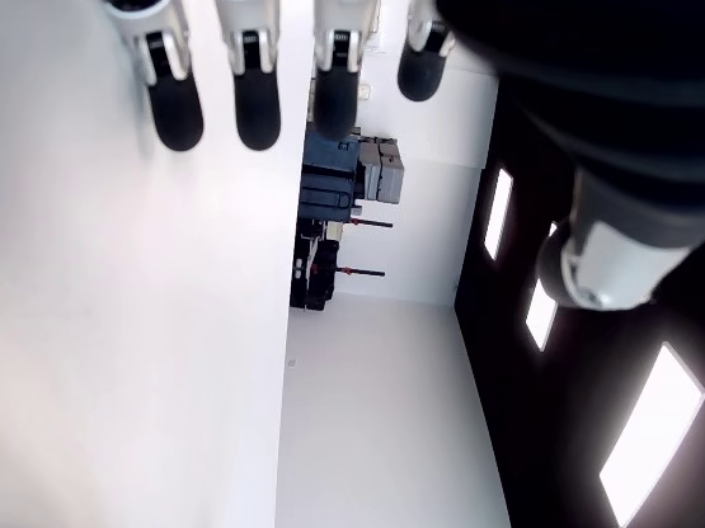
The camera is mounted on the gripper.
farthest of the point at (178, 126) and the point at (545, 326) = point at (545, 326)
the point at (367, 165) rearward offset from the point at (396, 495) (m) = 1.00
the point at (391, 104) depth from viewpoint (m) = 4.30
true distance the point at (545, 326) to the point at (396, 495) (m) = 1.49
the point at (134, 65)/the point at (654, 411) farther from lens = point at (654, 411)
Distance (the point at (367, 165), the point at (178, 126)) (m) = 3.96
